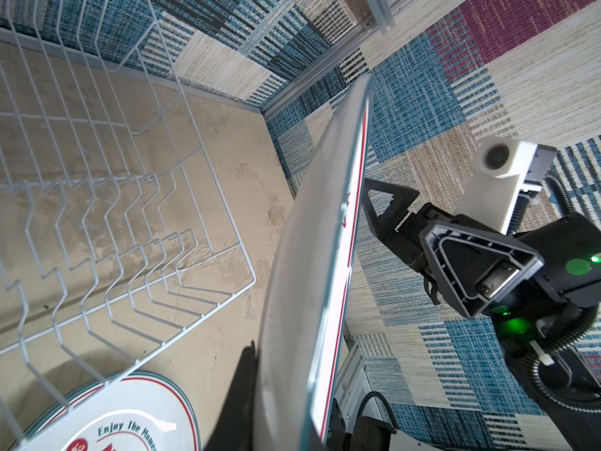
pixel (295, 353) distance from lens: 6.5 centimeters
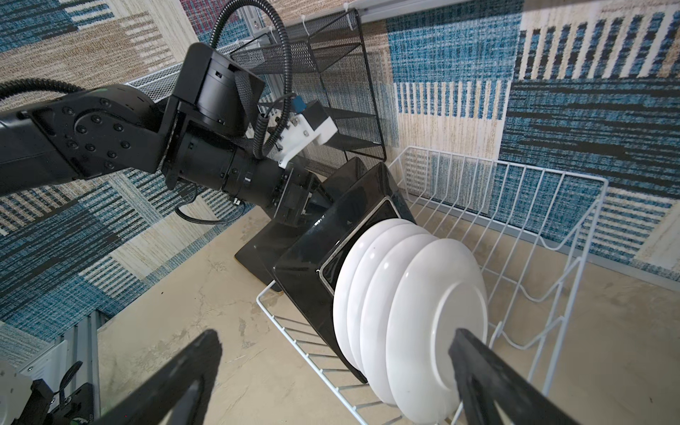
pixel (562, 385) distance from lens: 29.5 centimeters
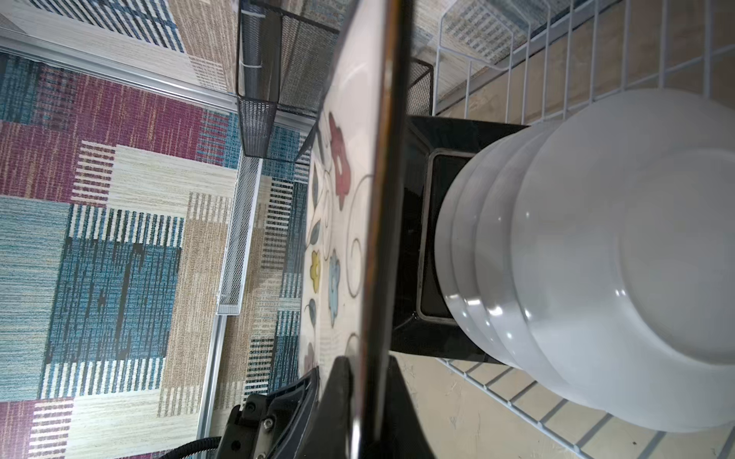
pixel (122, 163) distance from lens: 60.8 centimeters
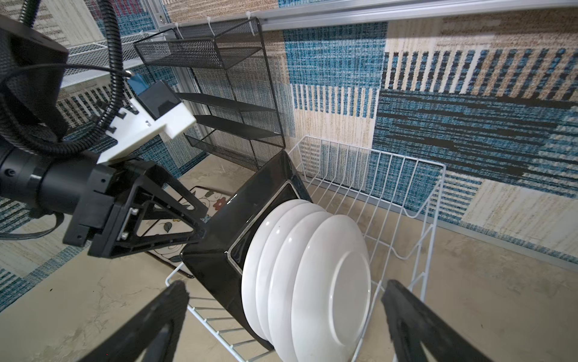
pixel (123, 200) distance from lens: 16.8 centimeters
